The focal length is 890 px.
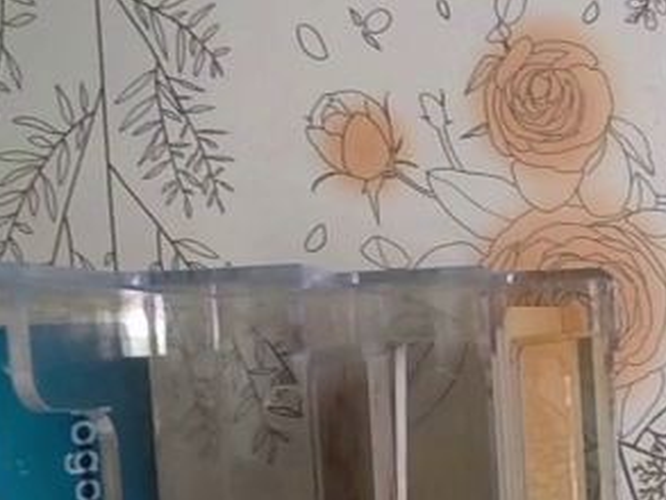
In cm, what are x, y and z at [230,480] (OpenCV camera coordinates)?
(-2.1, 4.7, 17.7)

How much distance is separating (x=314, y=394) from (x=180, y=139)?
0.192 feet

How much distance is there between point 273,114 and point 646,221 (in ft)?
0.258

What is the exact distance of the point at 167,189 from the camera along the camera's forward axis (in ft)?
0.607

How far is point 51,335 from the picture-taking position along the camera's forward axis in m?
0.103

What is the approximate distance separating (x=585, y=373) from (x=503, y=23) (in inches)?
2.86

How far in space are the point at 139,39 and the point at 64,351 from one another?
0.329ft

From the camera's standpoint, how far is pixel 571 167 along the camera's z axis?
18.0 centimetres

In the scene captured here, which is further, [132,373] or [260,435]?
[260,435]

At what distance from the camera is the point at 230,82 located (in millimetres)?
186

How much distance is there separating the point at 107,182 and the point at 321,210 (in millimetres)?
44

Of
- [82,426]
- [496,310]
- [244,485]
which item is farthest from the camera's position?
[244,485]

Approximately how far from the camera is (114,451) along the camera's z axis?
106 mm

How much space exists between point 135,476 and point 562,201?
108 mm

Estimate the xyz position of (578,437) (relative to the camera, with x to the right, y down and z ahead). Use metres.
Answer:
(0.044, 0.033, 0.153)

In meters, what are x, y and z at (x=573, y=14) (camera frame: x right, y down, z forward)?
(0.049, -0.047, 0.183)

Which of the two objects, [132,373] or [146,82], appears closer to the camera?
[132,373]

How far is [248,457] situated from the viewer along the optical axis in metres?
0.177

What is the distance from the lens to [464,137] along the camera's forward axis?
18.2 cm

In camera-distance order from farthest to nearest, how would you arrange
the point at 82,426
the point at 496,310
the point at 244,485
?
the point at 244,485 → the point at 496,310 → the point at 82,426

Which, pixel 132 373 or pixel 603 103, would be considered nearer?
pixel 132 373

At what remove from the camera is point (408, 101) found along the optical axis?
0.184 metres

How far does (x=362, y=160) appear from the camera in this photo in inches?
7.21
